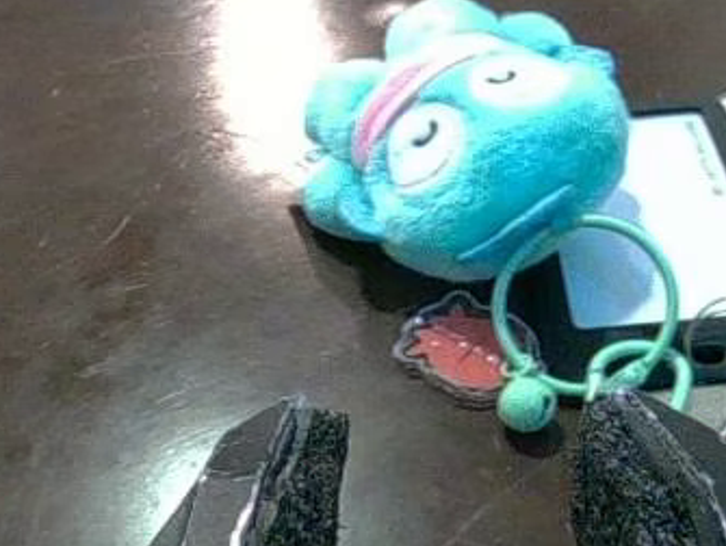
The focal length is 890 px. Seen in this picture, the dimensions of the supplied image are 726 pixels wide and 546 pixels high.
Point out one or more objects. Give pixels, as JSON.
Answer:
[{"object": "green ring", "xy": [612, 310]}]

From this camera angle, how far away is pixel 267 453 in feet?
0.296

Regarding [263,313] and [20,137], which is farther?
[20,137]

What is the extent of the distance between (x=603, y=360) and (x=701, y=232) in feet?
0.182

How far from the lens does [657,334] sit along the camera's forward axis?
205 millimetres

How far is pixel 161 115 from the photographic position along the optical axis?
0.954 feet

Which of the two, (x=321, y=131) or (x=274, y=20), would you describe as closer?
(x=321, y=131)

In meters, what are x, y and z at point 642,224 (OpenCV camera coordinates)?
(0.073, -0.013, 0.231)

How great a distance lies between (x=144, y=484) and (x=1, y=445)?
0.037m

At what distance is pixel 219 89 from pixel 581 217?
14.7 cm

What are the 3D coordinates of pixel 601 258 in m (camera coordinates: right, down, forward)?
(0.060, -0.003, 0.223)

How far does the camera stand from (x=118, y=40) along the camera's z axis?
32.7 centimetres

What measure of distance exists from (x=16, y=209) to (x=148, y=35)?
0.097 metres

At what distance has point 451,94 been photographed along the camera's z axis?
0.211m

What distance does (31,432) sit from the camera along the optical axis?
0.671 feet

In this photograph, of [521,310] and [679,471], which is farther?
[521,310]

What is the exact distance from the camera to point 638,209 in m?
0.235

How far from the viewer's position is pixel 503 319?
20.0 cm
